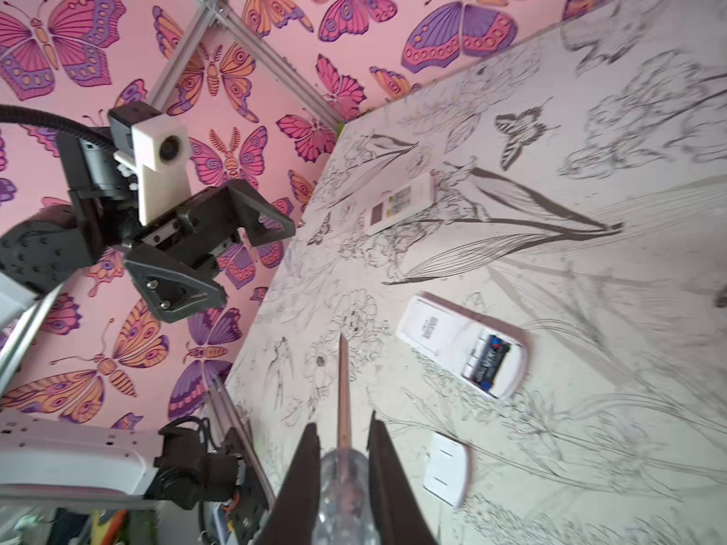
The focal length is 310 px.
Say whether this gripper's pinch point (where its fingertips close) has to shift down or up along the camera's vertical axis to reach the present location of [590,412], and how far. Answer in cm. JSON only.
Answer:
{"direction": "down", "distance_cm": 4.9}

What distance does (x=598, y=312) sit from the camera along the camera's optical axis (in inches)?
10.41

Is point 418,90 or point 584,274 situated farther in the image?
point 418,90

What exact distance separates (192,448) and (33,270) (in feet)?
1.077

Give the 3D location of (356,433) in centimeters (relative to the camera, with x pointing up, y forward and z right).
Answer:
(-18.8, 38.9, -1.1)

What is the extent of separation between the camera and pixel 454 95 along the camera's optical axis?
52.2cm

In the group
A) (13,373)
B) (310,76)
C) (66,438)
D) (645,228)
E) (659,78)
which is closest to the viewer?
(645,228)

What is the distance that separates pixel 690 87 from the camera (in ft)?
0.926

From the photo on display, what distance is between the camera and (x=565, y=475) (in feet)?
0.784

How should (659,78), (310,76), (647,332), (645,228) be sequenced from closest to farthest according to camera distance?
1. (647,332)
2. (645,228)
3. (659,78)
4. (310,76)

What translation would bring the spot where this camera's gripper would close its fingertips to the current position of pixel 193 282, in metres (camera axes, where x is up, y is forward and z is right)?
(0.042, 0.120, -0.116)

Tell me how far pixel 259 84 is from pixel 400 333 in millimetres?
704

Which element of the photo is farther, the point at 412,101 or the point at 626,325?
the point at 412,101

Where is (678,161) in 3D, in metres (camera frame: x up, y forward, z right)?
(0.085, 0.267, 0.255)

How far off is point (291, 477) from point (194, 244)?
0.262 metres

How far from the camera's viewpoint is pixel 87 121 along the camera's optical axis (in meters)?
0.568

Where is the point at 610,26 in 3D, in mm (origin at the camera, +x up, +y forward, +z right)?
(261, 362, 278)

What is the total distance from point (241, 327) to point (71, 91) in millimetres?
582

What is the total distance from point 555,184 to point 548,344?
0.159 metres

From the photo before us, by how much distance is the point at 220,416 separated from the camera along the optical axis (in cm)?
67.2

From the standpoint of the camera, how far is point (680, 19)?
1.021 ft

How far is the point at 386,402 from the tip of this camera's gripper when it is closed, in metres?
0.300

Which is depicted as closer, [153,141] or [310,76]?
[153,141]

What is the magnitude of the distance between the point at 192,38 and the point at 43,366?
0.709 m

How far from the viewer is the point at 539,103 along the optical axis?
39.0cm

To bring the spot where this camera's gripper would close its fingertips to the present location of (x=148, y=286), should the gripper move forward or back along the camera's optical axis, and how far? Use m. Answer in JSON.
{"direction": "forward", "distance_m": 0.132}

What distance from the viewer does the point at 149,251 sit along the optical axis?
22.3cm
